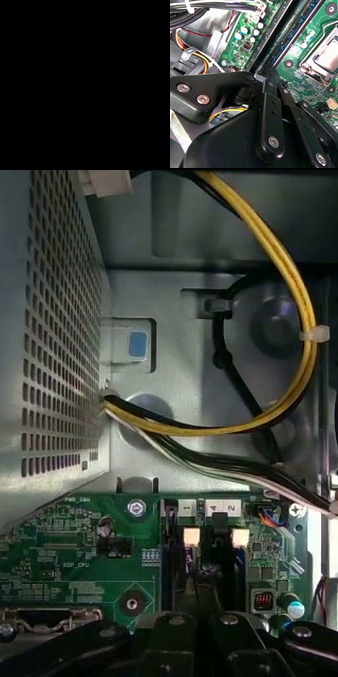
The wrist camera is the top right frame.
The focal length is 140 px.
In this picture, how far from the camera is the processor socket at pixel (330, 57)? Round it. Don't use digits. sixteen centimetres
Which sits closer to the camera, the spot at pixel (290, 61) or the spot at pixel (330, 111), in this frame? the spot at pixel (290, 61)
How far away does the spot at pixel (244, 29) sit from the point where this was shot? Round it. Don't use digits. fifteen centimetres
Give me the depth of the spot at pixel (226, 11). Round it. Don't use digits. sixteen centimetres
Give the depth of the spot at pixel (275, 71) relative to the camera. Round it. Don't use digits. sixteen centimetres
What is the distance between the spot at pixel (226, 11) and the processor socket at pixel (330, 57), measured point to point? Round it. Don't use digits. fourteen centimetres
